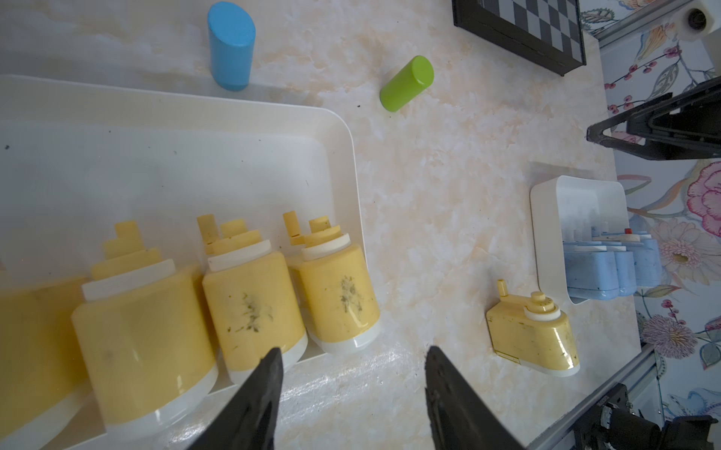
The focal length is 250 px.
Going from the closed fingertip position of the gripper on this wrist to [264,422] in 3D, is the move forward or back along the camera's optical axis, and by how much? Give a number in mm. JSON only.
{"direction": "back", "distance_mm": 17}

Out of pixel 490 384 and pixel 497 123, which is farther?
pixel 497 123

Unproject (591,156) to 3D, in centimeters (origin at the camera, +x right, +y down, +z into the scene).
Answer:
(50.7, -12.6, 54.5)

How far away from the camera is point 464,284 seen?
1.086 feet

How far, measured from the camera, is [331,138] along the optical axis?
23.9 centimetres

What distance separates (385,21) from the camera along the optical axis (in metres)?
0.306

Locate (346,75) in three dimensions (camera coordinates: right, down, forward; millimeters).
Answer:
(-11, -146, 275)

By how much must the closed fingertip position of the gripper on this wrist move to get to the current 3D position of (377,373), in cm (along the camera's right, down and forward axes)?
(2.1, 9.9, 16.6)

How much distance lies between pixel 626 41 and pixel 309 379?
97.2 centimetres

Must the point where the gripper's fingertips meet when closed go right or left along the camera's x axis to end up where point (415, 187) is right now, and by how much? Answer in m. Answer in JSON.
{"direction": "right", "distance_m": 0.071}

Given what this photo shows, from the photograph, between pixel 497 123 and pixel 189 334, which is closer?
pixel 189 334

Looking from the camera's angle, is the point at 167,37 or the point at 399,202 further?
the point at 399,202

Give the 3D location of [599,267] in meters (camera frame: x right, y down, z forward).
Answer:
(0.333, 0.062, 0.347)

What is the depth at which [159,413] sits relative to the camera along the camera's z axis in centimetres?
11.3

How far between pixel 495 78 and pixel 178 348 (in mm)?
493

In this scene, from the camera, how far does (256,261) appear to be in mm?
139

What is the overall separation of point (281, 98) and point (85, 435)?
246 mm

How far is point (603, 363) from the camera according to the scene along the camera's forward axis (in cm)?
49.3

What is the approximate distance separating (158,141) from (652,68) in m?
0.966

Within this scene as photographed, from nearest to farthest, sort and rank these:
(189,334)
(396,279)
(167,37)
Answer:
(189,334) → (167,37) → (396,279)

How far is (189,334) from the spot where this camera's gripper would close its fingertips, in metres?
0.087

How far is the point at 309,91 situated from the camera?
0.829 feet

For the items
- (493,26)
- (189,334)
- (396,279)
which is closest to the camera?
(189,334)

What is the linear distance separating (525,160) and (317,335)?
432 millimetres

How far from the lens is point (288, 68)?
0.803ft

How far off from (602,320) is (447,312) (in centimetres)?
43.7

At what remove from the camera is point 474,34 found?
38.3 centimetres
